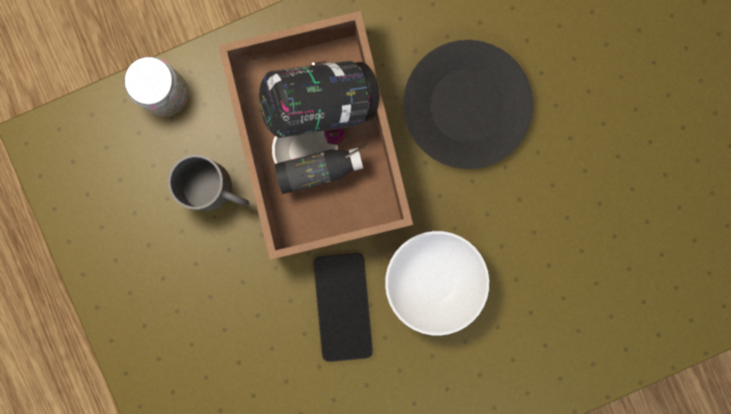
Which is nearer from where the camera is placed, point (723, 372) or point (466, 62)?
point (466, 62)

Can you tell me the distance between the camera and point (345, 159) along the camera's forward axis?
5.316ft

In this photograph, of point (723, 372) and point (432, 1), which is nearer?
point (432, 1)

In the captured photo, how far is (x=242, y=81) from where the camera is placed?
1696 mm

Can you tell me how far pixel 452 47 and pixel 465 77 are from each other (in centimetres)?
4.7

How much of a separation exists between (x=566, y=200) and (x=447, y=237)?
0.191m

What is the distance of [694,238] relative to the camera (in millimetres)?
1693

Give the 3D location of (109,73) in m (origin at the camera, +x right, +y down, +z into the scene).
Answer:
(-0.520, -0.270, 2.349)

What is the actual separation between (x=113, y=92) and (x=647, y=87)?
30.85 inches

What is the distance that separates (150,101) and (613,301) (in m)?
0.720

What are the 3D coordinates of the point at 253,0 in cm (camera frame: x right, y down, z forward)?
(-22.7, -41.9, 235.4)

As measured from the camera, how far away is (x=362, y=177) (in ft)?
5.552

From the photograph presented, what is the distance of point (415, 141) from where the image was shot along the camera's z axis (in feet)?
5.506

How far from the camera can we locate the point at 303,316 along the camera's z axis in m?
1.689

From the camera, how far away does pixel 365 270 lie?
168.4 cm

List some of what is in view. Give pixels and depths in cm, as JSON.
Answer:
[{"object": "plate", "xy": [467, 104], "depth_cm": 169.5}, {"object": "bottle", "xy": [315, 169], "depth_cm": 161.5}]

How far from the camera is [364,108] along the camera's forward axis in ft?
5.106
